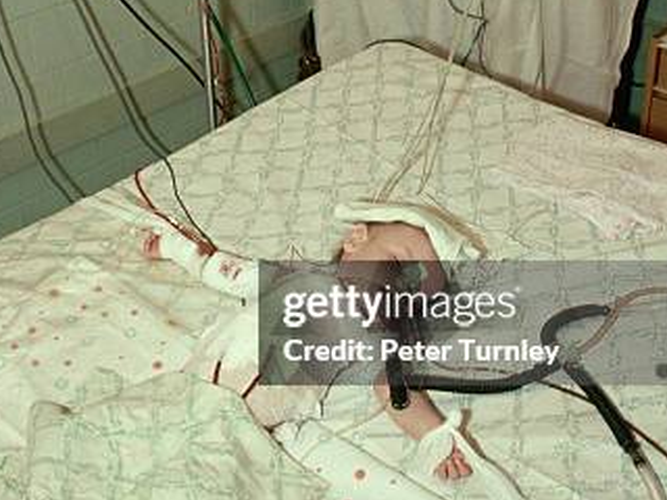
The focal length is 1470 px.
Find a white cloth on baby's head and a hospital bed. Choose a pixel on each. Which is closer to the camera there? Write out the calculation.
White cloth on baby's head: at (424, 219), depth ≈ 193.1 cm
Hospital bed: at (342, 455), depth ≈ 169.5 cm
Depths: 169.5 < 193.1
Closer: hospital bed
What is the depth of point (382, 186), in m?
2.14
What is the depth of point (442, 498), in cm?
164.4
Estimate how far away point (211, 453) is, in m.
1.66
